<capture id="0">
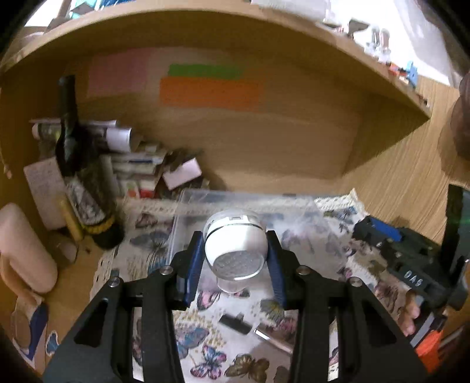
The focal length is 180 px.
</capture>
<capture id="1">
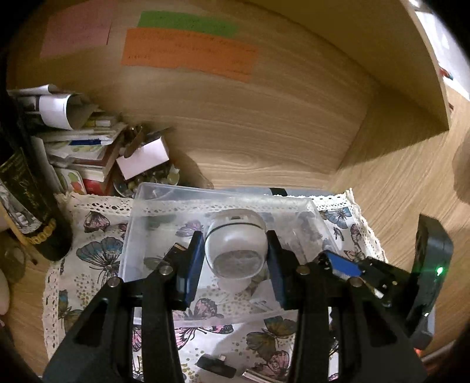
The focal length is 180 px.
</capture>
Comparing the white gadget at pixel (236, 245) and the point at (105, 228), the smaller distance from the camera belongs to the white gadget at pixel (236, 245).
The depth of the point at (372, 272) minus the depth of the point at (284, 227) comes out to -0.17 m.
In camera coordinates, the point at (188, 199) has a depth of 0.24 m.
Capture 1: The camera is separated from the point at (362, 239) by 0.34 m.
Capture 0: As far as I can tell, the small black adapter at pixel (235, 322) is 0.20 m from the camera.
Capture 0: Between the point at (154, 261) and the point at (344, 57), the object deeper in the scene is the point at (154, 261).
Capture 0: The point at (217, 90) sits 0.32 m from the camera.
